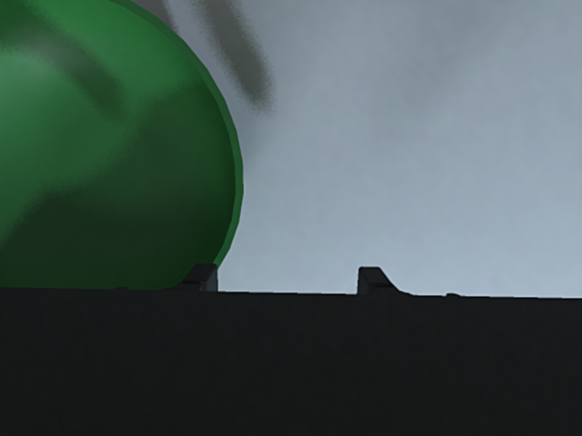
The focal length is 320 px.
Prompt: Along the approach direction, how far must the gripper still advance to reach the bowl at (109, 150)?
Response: 1.5 in

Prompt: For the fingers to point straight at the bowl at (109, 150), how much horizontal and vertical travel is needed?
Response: 3.3 in left; 1.9 in up

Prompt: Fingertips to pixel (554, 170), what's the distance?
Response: 5.5 in

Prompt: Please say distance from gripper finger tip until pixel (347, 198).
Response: 2.3 in

